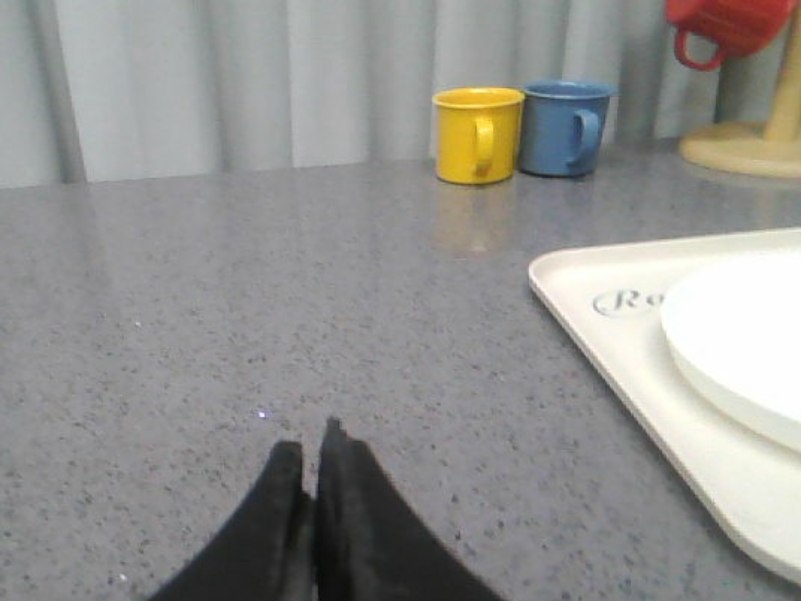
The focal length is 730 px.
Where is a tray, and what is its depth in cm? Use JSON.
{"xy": [602, 292], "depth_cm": 41.8}
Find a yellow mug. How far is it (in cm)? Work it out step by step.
Location: (480, 118)
Endpoints: (438, 135), (519, 135)
Size in pixels = 519 − 438 = 81 px
Actual size ≈ 6.7 cm
Distance = focal length × actual size ÷ size in pixels = 730 × 6.7 ÷ 81 = 60.4 cm
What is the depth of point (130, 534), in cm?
26.8
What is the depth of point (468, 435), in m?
0.309
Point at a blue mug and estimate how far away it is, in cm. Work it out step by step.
Location: (564, 115)
Endpoints: (522, 126), (601, 131)
Size in pixels = √((601 − 522)² + (131 − 126)²) = 79 px
Actual size ≈ 6.5 cm
Distance = focal length × actual size ÷ size in pixels = 730 × 6.5 ÷ 79 = 60.1 cm
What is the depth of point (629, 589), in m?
0.232
